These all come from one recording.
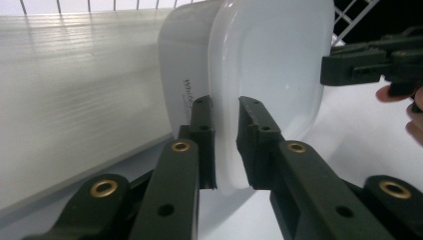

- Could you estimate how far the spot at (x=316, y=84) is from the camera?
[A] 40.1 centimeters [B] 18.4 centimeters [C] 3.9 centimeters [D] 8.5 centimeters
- [B] 18.4 centimeters
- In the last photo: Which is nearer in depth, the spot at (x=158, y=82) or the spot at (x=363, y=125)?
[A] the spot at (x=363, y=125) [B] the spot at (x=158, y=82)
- [B] the spot at (x=158, y=82)
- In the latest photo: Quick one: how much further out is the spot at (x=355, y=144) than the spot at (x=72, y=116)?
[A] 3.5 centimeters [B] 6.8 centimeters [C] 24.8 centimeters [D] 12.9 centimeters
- [D] 12.9 centimeters
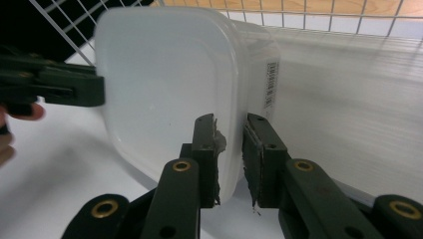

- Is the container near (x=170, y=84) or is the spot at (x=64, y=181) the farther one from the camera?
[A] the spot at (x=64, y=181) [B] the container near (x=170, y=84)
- [A] the spot at (x=64, y=181)
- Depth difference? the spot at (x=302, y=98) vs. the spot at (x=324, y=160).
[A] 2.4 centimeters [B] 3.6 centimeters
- [B] 3.6 centimeters
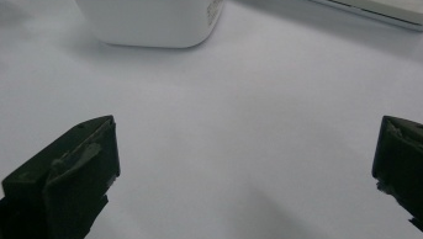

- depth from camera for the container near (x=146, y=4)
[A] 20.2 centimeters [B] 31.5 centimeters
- [A] 20.2 centimeters
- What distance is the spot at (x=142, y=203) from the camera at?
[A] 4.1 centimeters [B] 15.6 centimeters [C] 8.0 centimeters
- [B] 15.6 centimeters
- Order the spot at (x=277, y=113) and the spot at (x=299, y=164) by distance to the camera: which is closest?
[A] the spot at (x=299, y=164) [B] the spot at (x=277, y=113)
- [A] the spot at (x=299, y=164)
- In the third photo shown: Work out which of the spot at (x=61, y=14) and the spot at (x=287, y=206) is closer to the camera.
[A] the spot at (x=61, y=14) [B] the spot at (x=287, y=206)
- [B] the spot at (x=287, y=206)
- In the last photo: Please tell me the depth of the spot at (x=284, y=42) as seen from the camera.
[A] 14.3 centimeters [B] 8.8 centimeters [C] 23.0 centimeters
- [C] 23.0 centimeters
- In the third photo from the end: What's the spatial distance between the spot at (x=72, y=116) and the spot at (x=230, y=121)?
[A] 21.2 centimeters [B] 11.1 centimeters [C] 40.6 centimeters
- [B] 11.1 centimeters
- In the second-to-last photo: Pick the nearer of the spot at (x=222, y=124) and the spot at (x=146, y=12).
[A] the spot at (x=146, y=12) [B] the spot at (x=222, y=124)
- [B] the spot at (x=222, y=124)
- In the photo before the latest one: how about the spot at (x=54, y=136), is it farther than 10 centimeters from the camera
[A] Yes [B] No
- [A] Yes
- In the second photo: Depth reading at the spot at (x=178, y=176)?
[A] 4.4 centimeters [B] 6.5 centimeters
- [B] 6.5 centimeters
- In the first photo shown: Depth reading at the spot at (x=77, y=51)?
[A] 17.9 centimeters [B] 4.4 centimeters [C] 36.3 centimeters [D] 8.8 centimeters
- [A] 17.9 centimeters
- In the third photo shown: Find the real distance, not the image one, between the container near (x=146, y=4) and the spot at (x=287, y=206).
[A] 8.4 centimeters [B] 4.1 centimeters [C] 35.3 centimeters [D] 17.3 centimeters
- [D] 17.3 centimeters
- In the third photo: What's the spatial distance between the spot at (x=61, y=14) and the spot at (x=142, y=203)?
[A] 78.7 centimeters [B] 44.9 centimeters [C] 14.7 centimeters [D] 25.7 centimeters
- [D] 25.7 centimeters
